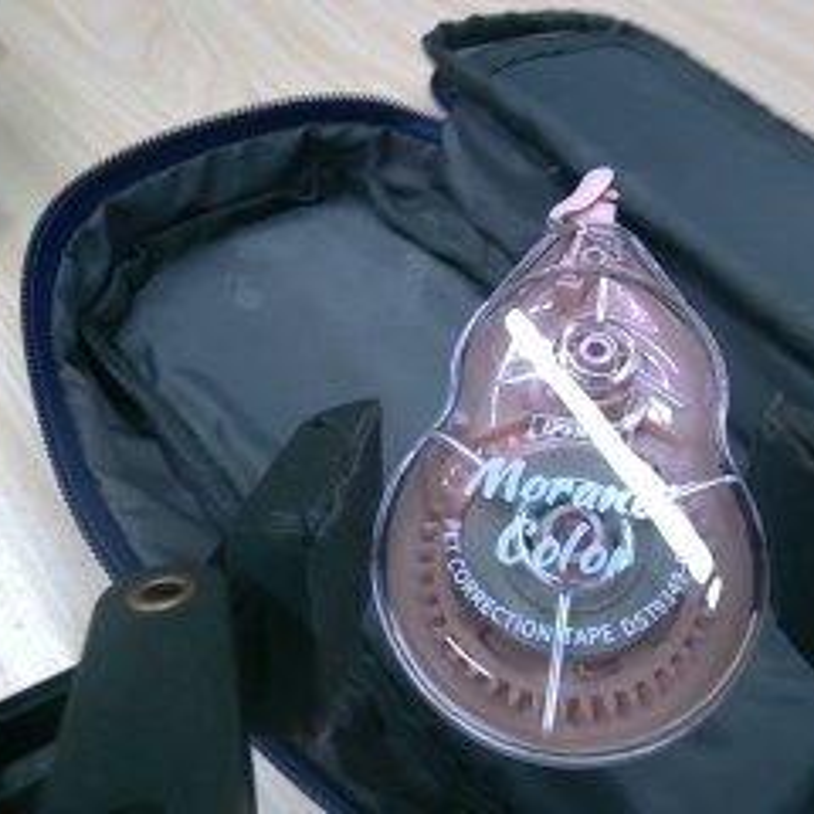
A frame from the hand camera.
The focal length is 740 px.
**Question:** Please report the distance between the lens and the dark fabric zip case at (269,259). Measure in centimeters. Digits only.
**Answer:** 21.0

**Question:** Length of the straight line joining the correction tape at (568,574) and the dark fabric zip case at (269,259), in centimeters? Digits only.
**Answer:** 16.2

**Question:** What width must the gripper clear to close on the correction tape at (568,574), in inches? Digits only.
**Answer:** 1.6

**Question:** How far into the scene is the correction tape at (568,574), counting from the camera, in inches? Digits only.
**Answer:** 3.1

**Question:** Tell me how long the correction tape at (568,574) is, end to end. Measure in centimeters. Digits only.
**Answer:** 5.7

